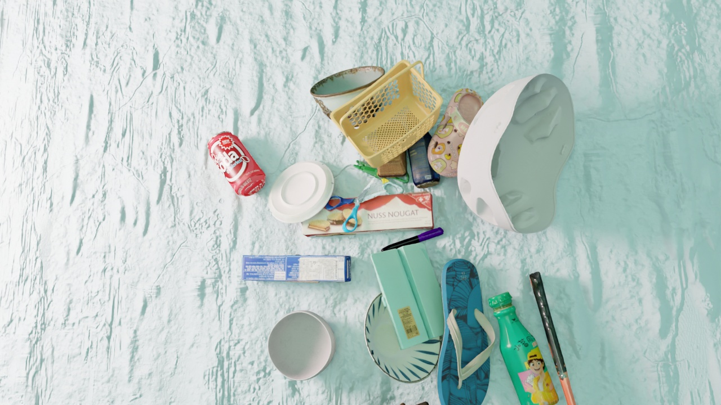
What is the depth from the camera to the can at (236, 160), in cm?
113.7
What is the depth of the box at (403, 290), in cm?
99.1
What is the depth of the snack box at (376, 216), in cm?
107.1
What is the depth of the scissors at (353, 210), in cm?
105.4
